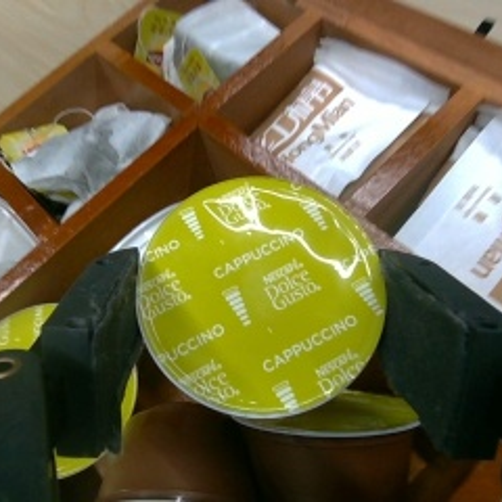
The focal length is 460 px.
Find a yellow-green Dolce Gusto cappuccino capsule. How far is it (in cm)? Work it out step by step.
Position in the image: (262, 298)
Opposite edges: (139, 297), (385, 297)
Apparent size = 385 − 139 = 246 px
Physical size ≈ 4.6 cm
Depth = focal length × physical size / apparent size = 460 × 4.6 / 246 = 8.6 cm
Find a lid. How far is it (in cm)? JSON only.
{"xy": [15, 329], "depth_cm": 14.5}
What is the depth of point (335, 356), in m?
0.079
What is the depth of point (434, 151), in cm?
13.5
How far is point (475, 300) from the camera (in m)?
0.072
